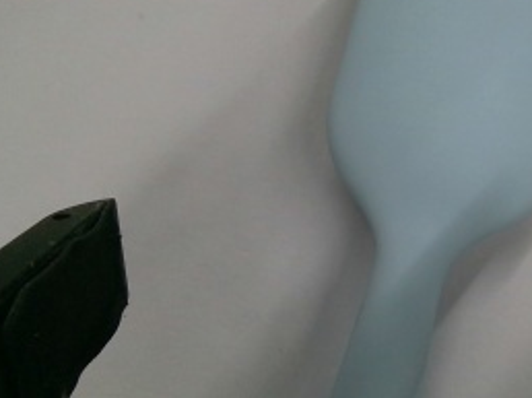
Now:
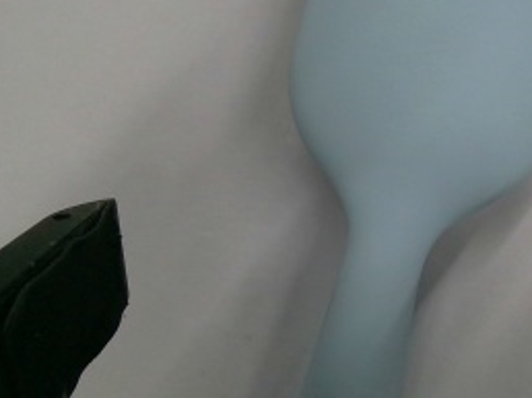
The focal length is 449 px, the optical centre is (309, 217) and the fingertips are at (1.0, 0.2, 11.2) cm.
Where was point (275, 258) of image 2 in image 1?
[305, 276]
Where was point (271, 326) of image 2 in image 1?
[299, 339]
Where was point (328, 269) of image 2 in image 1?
[354, 288]
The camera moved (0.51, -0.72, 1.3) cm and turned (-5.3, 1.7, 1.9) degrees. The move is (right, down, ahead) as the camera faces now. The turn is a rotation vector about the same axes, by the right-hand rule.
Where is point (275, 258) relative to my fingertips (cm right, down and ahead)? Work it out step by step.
Match in image 1: (305, 276)
Lens distortion: small
With the camera's turn undone = (305, 276) rotated by (5.3, -1.7, -1.9) degrees = (293, 234)
Shift in y = 234 - 258 = -24 px
Pixels from centre = 234 - 217 = 17 px
Depth = (focal length × move down - pixels from centre × move ahead) / shift = (449 × (-0.72) - 17 × 1.3) / (-24) = (-323.28 - 22.1) / (-24) = -345.38 / (-24) = 14.4 cm
Right of the camera = (x - centre x) × depth / focal length = (275 - 309) × 14.4 / 449 = -1.1 cm
Down from the camera = (y - centre y) × depth / focal length = (258 - 217) × 14.4 / 449 = 1.3 cm
From the fingertips = (right, down, depth) - fingertips = (-1.1, 1.3, 14.4) - (1.0, 0.2, 11.2) = (-2.1, 1.1, 3.2) cm
Would closing now pinch that exact spot? no
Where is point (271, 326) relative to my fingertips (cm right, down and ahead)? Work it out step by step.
Match in image 1: (299, 339)
Lens distortion: small
With the camera's turn undone = (299, 339) rotated by (5.3, -1.7, -1.9) degrees = (289, 296)
Shift in y = 296 - 326 = -30 px
Pixels from centre = 296 - 217 = 79 px
Depth = (focal length × move down - pixels from centre × move ahead) / shift = (449 × (-0.72) - 79 × 1.3) / (-30) = (-323.28 - 102.7) / (-30) = -425.98 / (-30) = 14.2 cm
Right of the camera = (x - centre x) × depth / focal length = (271 - 309) × 14.2 / 449 = -1.2 cm
Down from the camera = (y - centre y) × depth / focal length = (326 - 217) × 14.2 / 449 = 3.4 cm
From the fingertips = (right, down, depth) - fingertips = (-1.2, 3.4, 14.2) - (1.0, 0.2, 11.2) = (-2.2, 3.2, 3.0) cm
Would closing now pinch that exact spot? no
